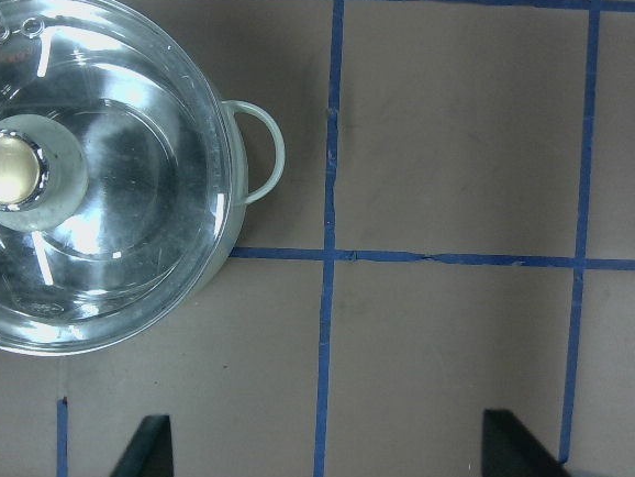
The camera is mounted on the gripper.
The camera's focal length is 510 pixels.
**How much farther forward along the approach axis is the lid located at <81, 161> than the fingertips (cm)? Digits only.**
15.8

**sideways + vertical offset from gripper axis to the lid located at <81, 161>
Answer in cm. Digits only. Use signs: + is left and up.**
+13.6, +9.2

